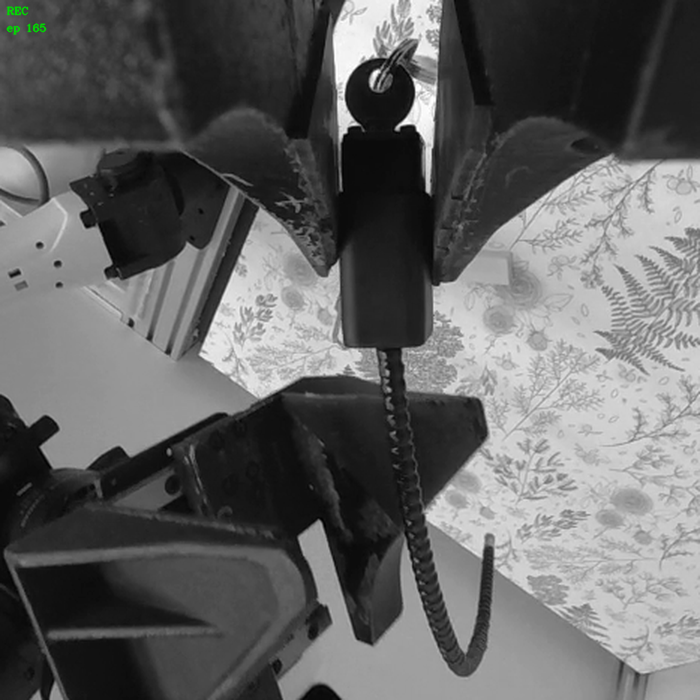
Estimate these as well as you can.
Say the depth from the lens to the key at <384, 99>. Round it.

12 cm

